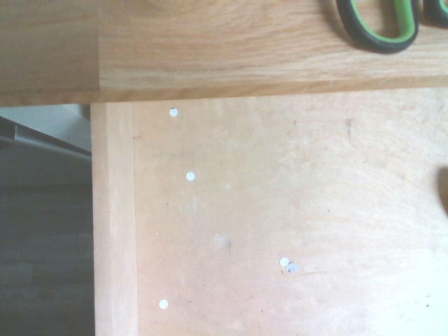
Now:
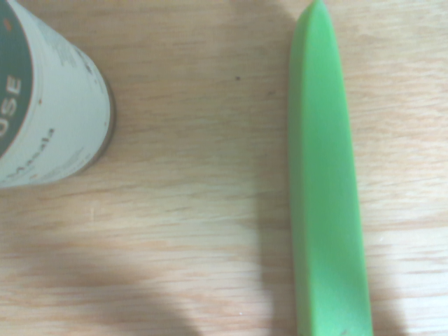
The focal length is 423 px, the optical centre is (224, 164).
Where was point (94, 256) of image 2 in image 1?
out of view
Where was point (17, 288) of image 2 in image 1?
out of view
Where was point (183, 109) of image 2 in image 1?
out of view
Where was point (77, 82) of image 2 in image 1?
out of view
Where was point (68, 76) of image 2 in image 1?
out of view
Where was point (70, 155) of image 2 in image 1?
out of view
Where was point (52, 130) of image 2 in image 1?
out of view
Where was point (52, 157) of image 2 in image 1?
out of view
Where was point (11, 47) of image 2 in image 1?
out of view
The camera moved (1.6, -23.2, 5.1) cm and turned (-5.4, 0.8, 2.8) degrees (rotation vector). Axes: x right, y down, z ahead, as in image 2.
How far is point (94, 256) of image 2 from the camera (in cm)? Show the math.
Same point in image 1: out of view, so can't triangulate
Estimated depth: about 15.0 cm
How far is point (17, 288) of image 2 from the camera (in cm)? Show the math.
Same point in image 1: out of view, so can't triangulate
Estimated depth: about 15.0 cm
